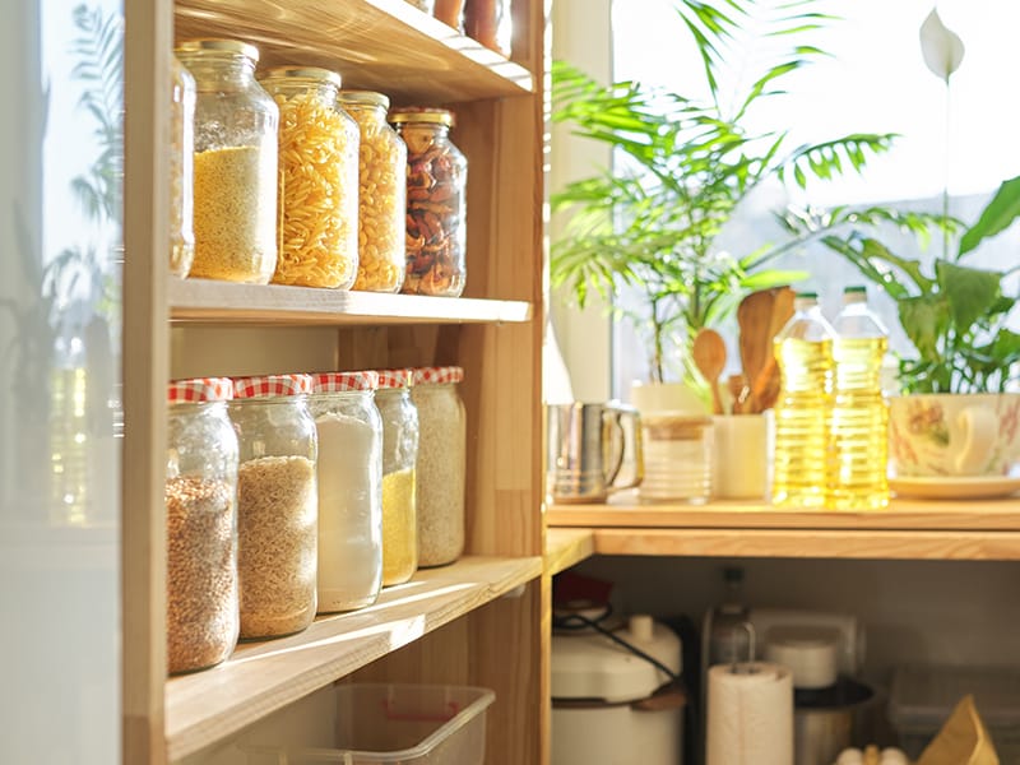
camera to the jar of rice near (276, 502) distance pls
Answer in feet. Format: JSON -> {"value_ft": 5.6}
What's the distance to the wooden shelf plank near (329, 306) from the camera position, in feet? Format: JSON -> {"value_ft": 5.6}
Estimate the camera's range to the jar of grains near (202, 525). Answer in feet. Format: JSON -> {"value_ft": 5.2}
does the bottle of cooking oil near (858, 407) exceed 6 feet in distance from the camera
Format: JSON -> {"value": true}
Based on this photo, what's the distance between the jar of grains near (202, 525) and the bottle of cooking oil near (858, 407), in feet? Format: JSON -> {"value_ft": 3.7}
Say the depth of the glass jar with lid on counter near (232, 162). Answer in feet. Format: JSON -> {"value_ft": 5.3}
